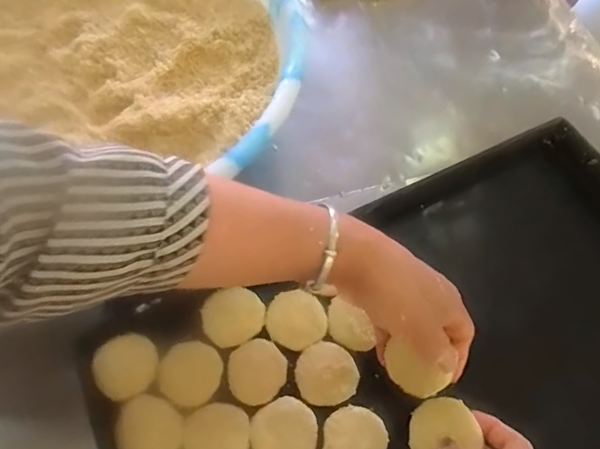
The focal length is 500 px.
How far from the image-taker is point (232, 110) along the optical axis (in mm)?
488

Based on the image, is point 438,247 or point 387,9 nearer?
point 438,247

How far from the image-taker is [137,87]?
502 mm

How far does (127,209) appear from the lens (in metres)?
0.289

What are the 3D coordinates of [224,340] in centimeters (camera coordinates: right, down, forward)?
(-7.2, 11.0, 47.5)

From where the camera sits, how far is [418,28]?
0.677 metres

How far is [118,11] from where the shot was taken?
0.543 meters

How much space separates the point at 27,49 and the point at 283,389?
433 millimetres

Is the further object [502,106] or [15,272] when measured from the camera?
[502,106]

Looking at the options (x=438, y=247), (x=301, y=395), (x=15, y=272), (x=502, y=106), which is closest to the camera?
(x=15, y=272)

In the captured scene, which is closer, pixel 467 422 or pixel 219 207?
pixel 219 207

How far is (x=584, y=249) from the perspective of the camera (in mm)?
539

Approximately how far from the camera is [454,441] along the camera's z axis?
1.295 feet

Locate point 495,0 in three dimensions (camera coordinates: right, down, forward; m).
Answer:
(0.273, -0.314, 0.700)

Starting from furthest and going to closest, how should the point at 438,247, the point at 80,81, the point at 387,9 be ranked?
the point at 387,9
the point at 438,247
the point at 80,81

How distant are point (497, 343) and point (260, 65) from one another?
1.247 ft

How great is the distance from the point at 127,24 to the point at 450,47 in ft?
1.327

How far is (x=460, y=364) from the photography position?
40.4cm

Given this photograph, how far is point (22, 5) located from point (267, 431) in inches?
20.22

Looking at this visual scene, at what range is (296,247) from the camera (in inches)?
12.99

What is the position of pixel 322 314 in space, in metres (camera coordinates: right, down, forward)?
(0.021, 0.087, 0.486)

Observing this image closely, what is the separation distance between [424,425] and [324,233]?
0.662 ft

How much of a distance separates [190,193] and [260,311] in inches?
8.47
